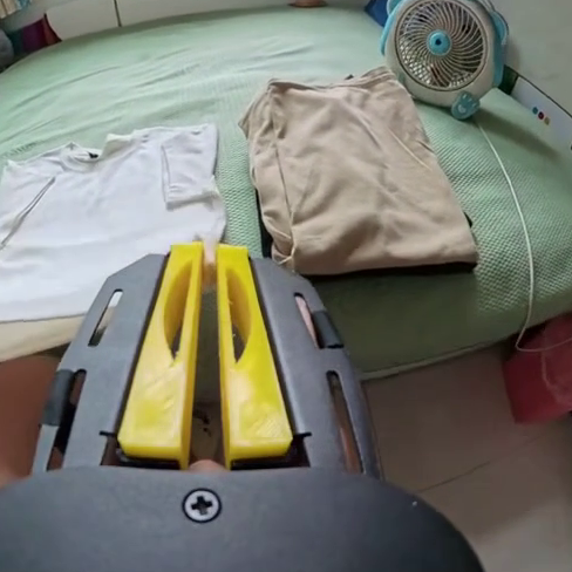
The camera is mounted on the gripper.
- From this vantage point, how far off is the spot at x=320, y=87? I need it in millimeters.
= 523
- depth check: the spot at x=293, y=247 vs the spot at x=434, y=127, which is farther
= spot at x=434, y=127
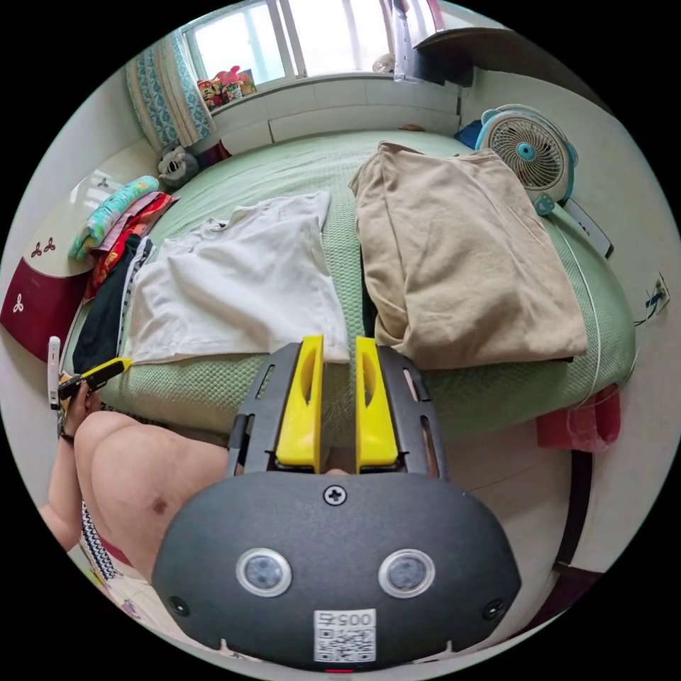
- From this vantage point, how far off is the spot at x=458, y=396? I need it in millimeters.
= 200
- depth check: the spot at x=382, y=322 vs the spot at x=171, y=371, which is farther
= spot at x=171, y=371
